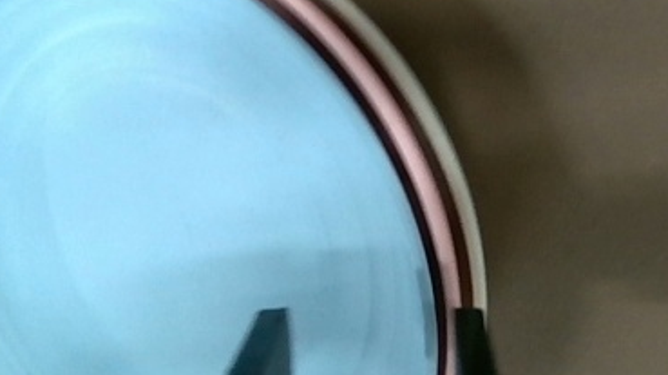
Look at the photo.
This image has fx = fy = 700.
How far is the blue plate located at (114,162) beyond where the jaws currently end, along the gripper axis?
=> 2.1 inches
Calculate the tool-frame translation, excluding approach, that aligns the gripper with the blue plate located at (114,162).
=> Left by 3.2 inches, then up by 1.3 inches
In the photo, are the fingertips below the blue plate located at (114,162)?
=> Yes
